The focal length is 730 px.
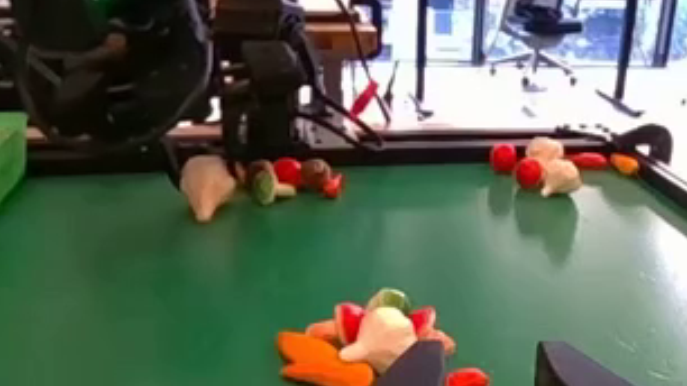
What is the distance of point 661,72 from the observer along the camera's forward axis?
3921 mm

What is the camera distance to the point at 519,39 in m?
3.524

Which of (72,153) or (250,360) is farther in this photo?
(72,153)

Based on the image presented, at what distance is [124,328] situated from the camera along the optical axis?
1.539 feet

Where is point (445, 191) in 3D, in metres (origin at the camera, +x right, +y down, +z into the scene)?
(0.099, -0.001, 0.695)

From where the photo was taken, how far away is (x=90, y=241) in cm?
60.1

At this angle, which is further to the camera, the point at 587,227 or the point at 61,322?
the point at 587,227

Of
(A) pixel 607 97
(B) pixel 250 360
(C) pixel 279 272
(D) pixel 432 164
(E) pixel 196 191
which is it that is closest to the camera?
(B) pixel 250 360

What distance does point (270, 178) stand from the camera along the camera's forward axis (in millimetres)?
686

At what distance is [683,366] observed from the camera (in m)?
0.395

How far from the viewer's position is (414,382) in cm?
9.0

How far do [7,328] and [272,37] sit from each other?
0.331 meters

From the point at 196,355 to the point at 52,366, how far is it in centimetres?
7.8

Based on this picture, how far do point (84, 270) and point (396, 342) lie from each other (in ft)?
0.869

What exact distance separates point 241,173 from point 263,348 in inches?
11.47

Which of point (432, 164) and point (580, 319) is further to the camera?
point (432, 164)

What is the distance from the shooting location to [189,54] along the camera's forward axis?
0.519 m

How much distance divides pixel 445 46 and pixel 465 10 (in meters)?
0.196

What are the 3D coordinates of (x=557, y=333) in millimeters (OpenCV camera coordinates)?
(135, 88, 443)

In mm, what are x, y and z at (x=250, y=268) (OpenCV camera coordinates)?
(-67, 56, 548)

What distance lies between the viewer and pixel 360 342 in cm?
40.3

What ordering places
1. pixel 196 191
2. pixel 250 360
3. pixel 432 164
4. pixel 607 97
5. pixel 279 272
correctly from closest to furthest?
pixel 250 360
pixel 279 272
pixel 196 191
pixel 432 164
pixel 607 97

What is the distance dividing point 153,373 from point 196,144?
40.3cm
